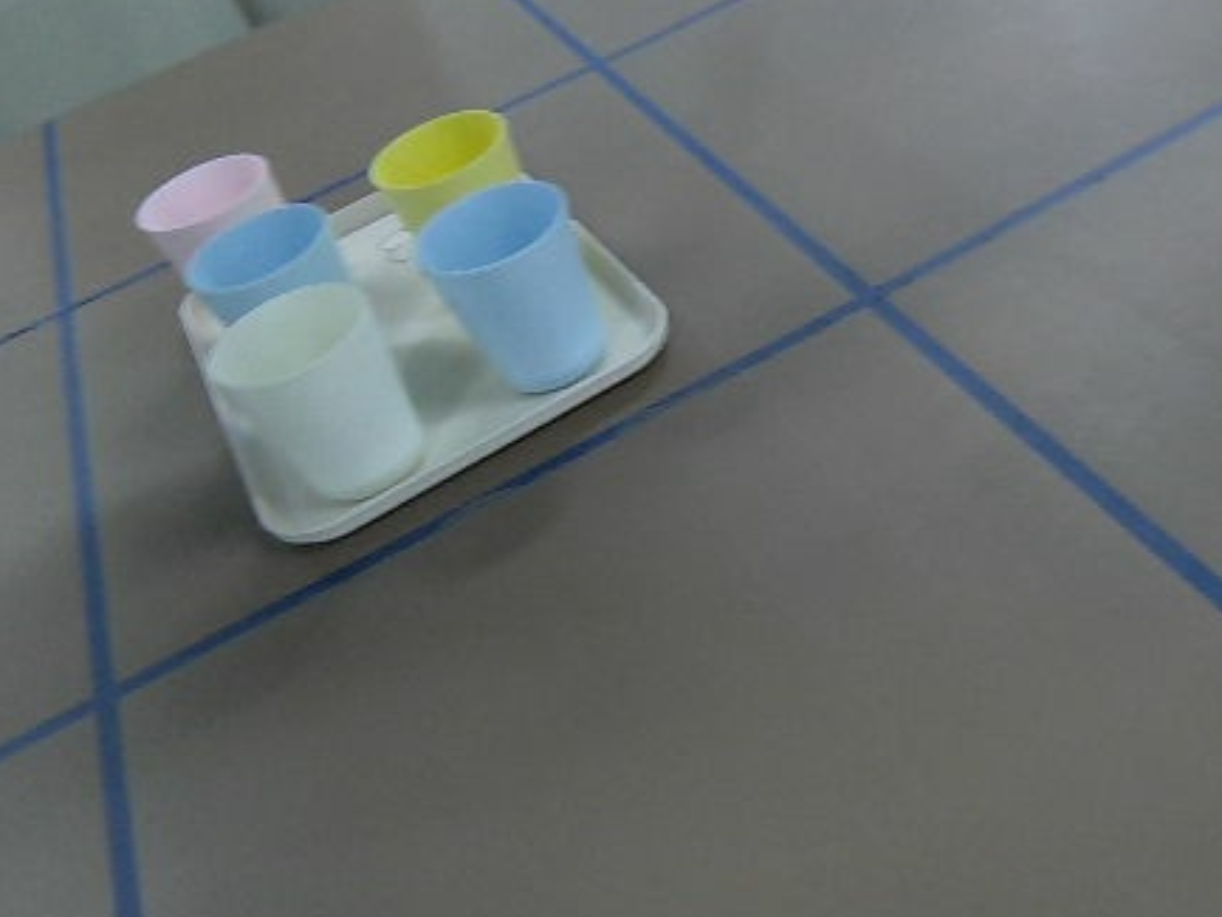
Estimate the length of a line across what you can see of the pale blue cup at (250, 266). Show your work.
Physical span ≈ 8.0 cm
Endpoints: (190, 287), (334, 237)
Span in the image = √((334 - 190)² + (287 - 237)²) = 152 px
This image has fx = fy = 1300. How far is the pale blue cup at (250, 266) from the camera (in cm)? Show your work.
Distance = focal length · physical span / span in the image = 1300 · 8.0 / 152 = 68.4 cm
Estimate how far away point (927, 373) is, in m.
0.62
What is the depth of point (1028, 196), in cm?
72.2
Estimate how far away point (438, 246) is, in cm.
67.8
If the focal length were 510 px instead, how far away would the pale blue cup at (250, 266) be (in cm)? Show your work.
Distance = focal length · physical span / span in the image = 510 · 8.0 / 152 = 26.8 cm
